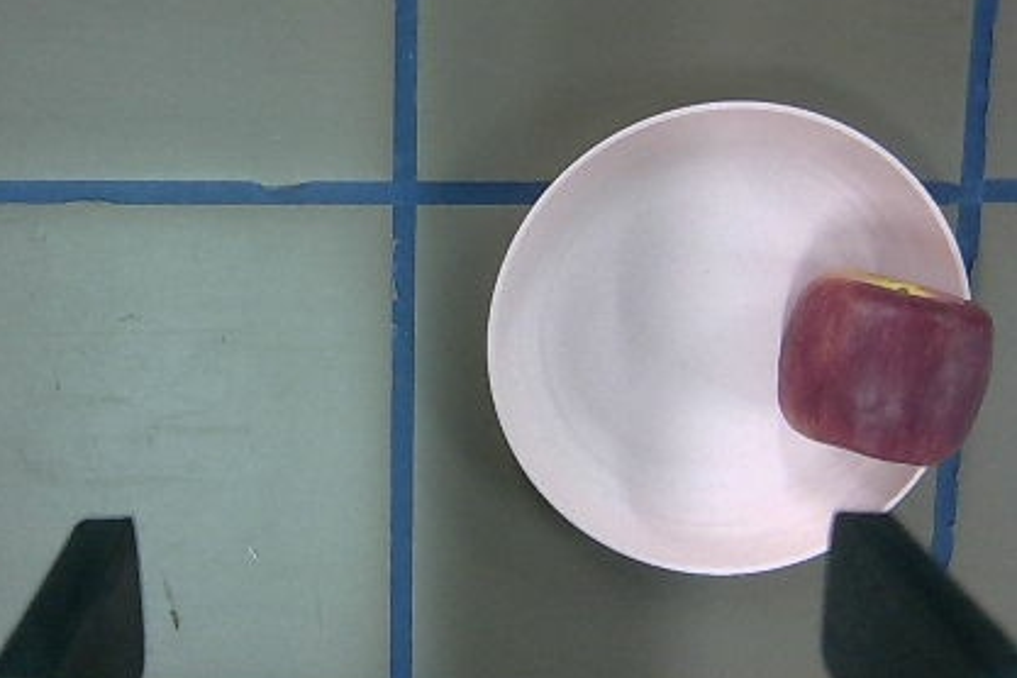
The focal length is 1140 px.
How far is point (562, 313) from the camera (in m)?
0.480
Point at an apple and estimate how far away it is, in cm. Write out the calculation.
Pixel: (884, 357)
Edge pixels: (862, 451), (904, 281)
Apparent size = √((904 - 862)² + (451 - 281)²) = 175 px
Actual size ≈ 6.7 cm
Depth = focal length × actual size / apparent size = 1140 × 6.7 / 175 = 43.6 cm
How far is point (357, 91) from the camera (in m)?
0.474
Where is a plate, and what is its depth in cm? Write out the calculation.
Pixel: (652, 279)
Edge pixels: (663, 564), (777, 105)
Apparent size = √((777 - 663)² + (564 - 105)²) = 473 px
Actual size ≈ 19.4 cm
Depth = focal length × actual size / apparent size = 1140 × 19.4 / 473 = 46.8 cm
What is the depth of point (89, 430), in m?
0.496
